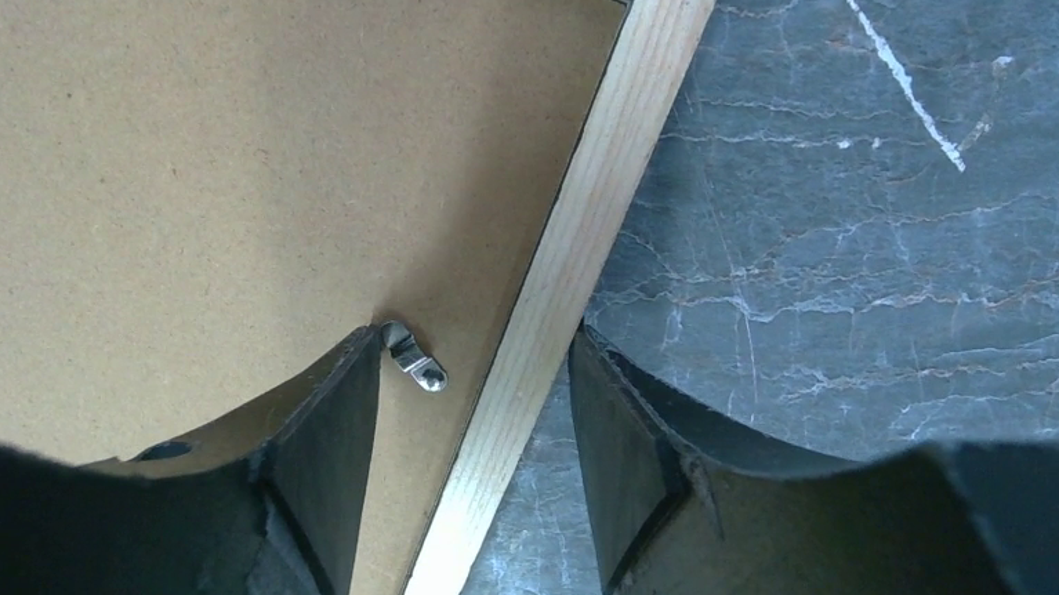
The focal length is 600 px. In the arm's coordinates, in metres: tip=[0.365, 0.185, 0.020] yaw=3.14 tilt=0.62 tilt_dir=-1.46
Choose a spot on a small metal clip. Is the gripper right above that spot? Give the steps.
Small metal clip: pixel (420, 365)
Where the gripper would land: (477, 322)
Error right in the image: about -0.016 m
Error up in the image: about -0.011 m
Image right, in the arm's axes = (cos(yaw), sin(yaw)) = (cos(3.14), sin(3.14)) = (-1.000, 0.002)
Image up, in the arm's axes = (-sin(yaw), cos(yaw)) = (-0.002, -1.000)
Move = error right * image right + error up * image up = -0.016 * (-1.000, 0.002) + (-0.011) * (-0.002, -1.000) = (0.016, 0.011) m
New position = tip + move = (0.365, 0.185) + (0.016, 0.011) = (0.381, 0.196) m
Length of the move = sqrt(0.016^2 + 0.011^2) = 0.019 m
Lined up (within 0.02 m)? 0.019 < 0.02, so yes
